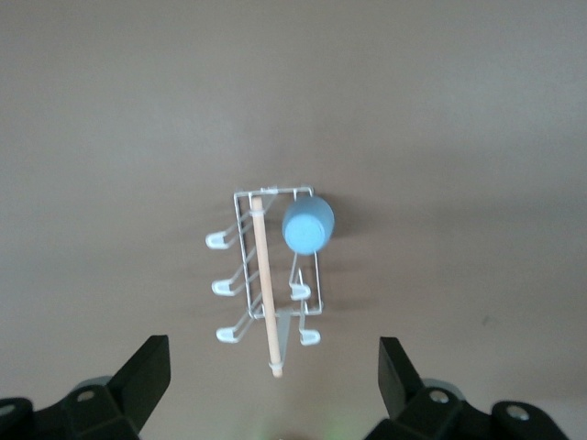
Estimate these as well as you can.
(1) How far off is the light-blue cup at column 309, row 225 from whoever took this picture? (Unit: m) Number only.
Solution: 0.454
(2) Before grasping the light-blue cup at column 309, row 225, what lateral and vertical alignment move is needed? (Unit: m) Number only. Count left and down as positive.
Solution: [-0.027, -0.035]
